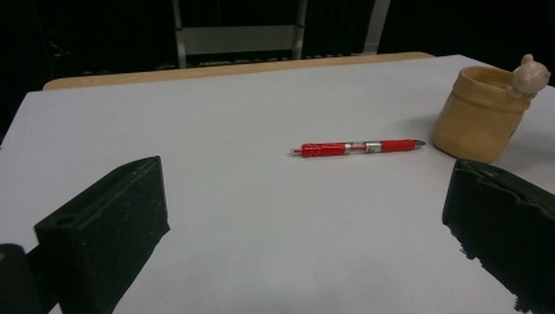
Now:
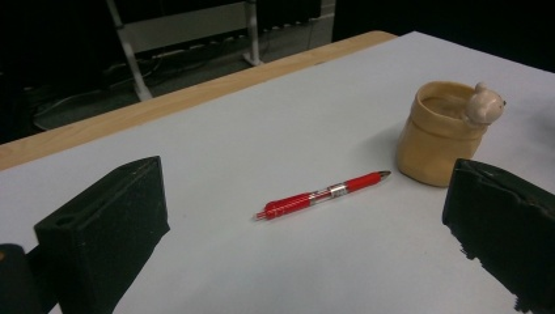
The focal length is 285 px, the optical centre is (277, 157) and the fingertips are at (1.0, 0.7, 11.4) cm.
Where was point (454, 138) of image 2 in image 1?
[495, 108]
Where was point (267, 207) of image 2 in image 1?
[304, 145]
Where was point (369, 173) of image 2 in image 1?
[405, 139]
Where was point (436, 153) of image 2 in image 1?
[475, 124]
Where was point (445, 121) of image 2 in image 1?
[488, 89]
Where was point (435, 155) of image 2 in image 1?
[473, 126]
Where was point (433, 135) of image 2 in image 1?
[474, 105]
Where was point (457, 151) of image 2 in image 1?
[497, 122]
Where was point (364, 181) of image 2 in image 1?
[399, 144]
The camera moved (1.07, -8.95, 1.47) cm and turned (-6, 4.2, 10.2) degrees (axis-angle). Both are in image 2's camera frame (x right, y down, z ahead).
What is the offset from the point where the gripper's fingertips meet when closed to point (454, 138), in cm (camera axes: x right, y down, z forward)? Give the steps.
In image 1: (495, 108)
Lens distortion: small
Corrected for the turn = (495, 108) rotated by (6, -4.2, -10.2) degrees = (455, 44)
Parallax in y = 44 - 138 = -94 px
Pixels from centre = 44 - 157 = -113 px
Depth = (focal length * move down - pixels from centre * move ahead) / parallax = (285 * (-8.95) - (-113) * 1.47) / (-94) = (-2550.75 - (-166.11)) / (-94) = -2384.64 / (-94) = 25.4 cm
Right of the camera ~ 16.0 cm
Down from the camera ~ -1.7 cm
From the fingertips = (right, down, depth) - fingertips = (16.0, -1.7, 25.4) - (1.0, 0.7, 11.4) = (15.0, -2.4, 14.0) cm
Between the fingers? no
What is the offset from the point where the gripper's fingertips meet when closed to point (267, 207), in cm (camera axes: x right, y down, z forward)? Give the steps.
In image 1: (304, 145)
Lens distortion: small
Corrected for the turn = (304, 145) rotated by (6, -4.2, -10.2) degrees = (278, 112)
Parallax in y = 112 - 207 = -95 px
Pixels from centre = 112 - 157 = -45 px
Depth = (focal length * move down - pixels from centre * move ahead) / parallax = (285 * (-8.95) - (-45) * 1.47) / (-95) = (-2550.75 - (-66.15)) / (-95) = -2484.6 / (-95) = 26.2 cm
Right of the camera = (x - centre x) * depth / focal length = (267 - 277) * 26.2 / 285 = -0.9 cm
Down from the camera = (y - centre y) * depth / focal length = (207 - 157) * 26.2 / 285 = 4.6 cm
From the fingertips = (right, down, depth) - fingertips = (-0.9, 4.6, 26.2) - (1.0, 0.7, 11.4) = (-1.9, 3.9, 14.8) cm
Between the fingers? no
